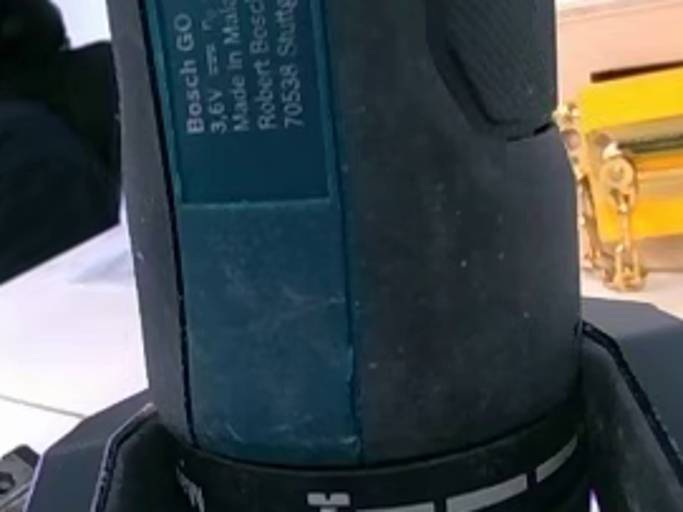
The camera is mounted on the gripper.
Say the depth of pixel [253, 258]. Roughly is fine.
approximately 72 millimetres
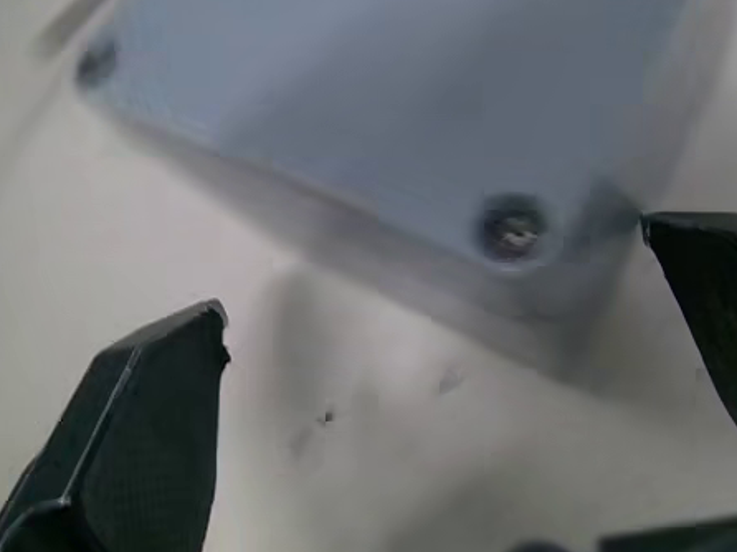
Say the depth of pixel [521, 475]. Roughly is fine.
approximately 102 millimetres
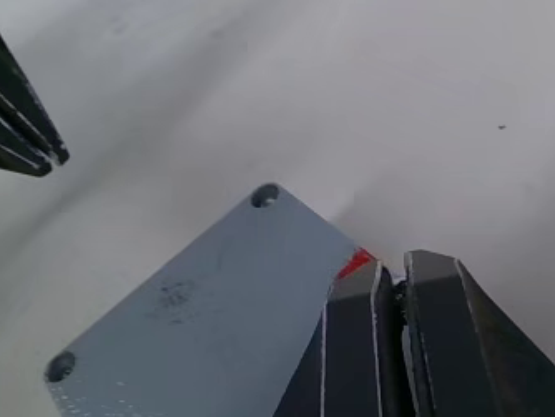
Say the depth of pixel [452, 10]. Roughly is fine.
approximately 250 millimetres
